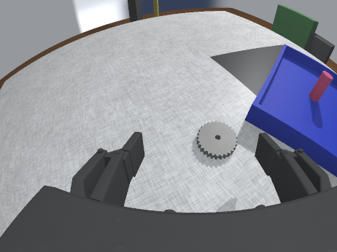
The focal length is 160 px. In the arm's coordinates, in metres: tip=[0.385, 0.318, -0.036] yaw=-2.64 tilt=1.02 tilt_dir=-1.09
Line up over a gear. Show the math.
Gear: at (215, 145)
Where the gripper would land, going straight down: (197, 163)
Offset right in the image ~ 0.018 m
Offset up in the image ~ 0.018 m
Image right, in the arm's axes = (cos(yaw), sin(yaw)) = (cos(-2.64), sin(-2.64)) = (-0.877, -0.481)
Image up, in the arm's axes = (-sin(yaw), cos(yaw)) = (0.481, -0.877)
Move = offset right * image right + offset up * image up = 0.018 * (-0.877, -0.481) + 0.018 * (0.481, -0.877) = (-0.007, -0.024) m
New position = tip + move = (0.385, 0.318) + (-0.007, -0.024) = (0.378, 0.294) m
Distance to move = sqrt((-0.007)**2 + (-0.024)**2) = 0.025 m
Lined up before moving (within 0.02 m)? 0.025 >= 0.02, so no
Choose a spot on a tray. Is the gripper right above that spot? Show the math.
Tray: at (309, 114)
Where the gripper would land, going straight down: (197, 163)
Offset right in the image ~ 0.198 m
Offset up in the image ~ 0.078 m
Image right, in the arm's axes = (cos(yaw), sin(yaw)) = (cos(-2.64), sin(-2.64)) = (-0.877, -0.481)
Image up, in the arm's axes = (-sin(yaw), cos(yaw)) = (0.481, -0.877)
Move = offset right * image right + offset up * image up = 0.198 * (-0.877, -0.481) + 0.078 * (0.481, -0.877) = (-0.136, -0.164) m
New position = tip + move = (0.385, 0.318) + (-0.136, -0.164) = (0.249, 0.154) m
Distance to move = sqrt((-0.136)**2 + (-0.164)**2) = 0.213 m
Lined up (within 0.02 m)? 0.213 >= 0.02, so no
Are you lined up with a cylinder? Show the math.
Cylinder: at (320, 86)
Where the gripper would land, going straight down: (197, 163)
Offset right in the image ~ 0.232 m
Offset up in the image ~ 0.118 m
Image right, in the arm's axes = (cos(yaw), sin(yaw)) = (cos(-2.64), sin(-2.64)) = (-0.877, -0.481)
Image up, in the arm's axes = (-sin(yaw), cos(yaw)) = (0.481, -0.877)
Move = offset right * image right + offset up * image up = 0.232 * (-0.877, -0.481) + 0.118 * (0.481, -0.877) = (-0.147, -0.215) m
New position = tip + move = (0.385, 0.318) + (-0.147, -0.215) = (0.238, 0.103) m
Distance to move = sqrt((-0.147)**2 + (-0.215)**2) = 0.260 m
Lined up (within 0.02 m)? 0.260 >= 0.02, so no
